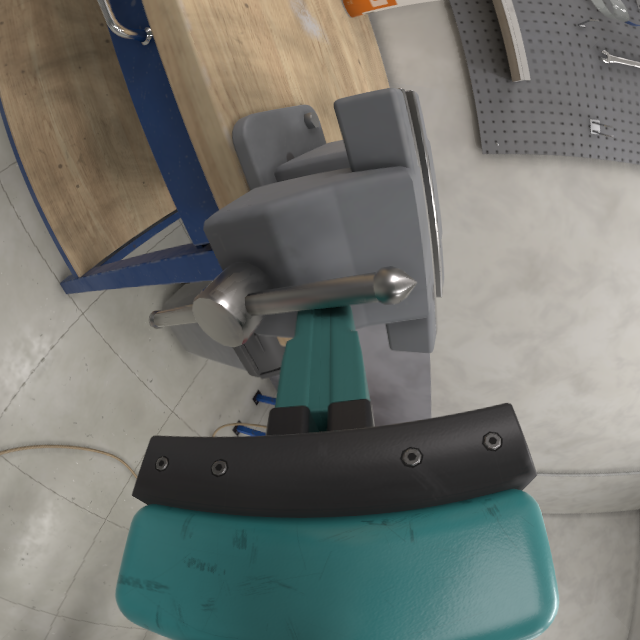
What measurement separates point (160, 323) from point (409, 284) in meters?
0.145

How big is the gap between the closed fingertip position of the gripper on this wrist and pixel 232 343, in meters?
0.044

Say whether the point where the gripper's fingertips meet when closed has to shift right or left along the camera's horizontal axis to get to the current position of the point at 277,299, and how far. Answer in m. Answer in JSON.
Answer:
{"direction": "left", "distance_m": 0.021}

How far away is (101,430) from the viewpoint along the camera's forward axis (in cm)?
83.2

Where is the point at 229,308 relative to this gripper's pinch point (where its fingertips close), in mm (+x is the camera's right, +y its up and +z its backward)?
(-41, 10, 12)

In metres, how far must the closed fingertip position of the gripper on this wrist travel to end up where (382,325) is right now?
1.017

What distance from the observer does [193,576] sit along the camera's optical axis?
0.042m

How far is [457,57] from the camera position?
47.6 cm

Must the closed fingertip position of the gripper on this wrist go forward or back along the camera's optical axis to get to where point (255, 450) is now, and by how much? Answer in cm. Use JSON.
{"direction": "back", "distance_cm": 6.6}

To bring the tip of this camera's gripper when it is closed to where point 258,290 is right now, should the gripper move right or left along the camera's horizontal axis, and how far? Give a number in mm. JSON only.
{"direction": "left", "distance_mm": 32}

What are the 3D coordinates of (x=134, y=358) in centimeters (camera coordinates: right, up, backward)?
(-67.6, -14.0, -97.3)

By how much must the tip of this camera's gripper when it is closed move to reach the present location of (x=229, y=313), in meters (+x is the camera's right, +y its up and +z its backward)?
(-0.041, 0.008, 0.012)

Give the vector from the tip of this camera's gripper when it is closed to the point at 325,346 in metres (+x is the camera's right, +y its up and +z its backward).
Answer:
(-0.003, -0.003, 0.033)

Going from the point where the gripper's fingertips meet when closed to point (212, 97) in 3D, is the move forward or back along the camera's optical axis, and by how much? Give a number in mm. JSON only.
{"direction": "forward", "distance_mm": 32}

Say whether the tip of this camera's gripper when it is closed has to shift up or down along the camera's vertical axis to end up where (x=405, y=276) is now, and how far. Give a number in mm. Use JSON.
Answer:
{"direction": "up", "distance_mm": 19}

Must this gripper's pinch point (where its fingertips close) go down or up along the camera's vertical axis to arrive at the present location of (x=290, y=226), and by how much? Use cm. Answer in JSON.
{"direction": "up", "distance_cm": 4.4}

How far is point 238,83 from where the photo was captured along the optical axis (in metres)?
0.179

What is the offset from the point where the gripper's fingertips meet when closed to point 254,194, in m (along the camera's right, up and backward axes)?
(-0.038, 0.068, -0.012)
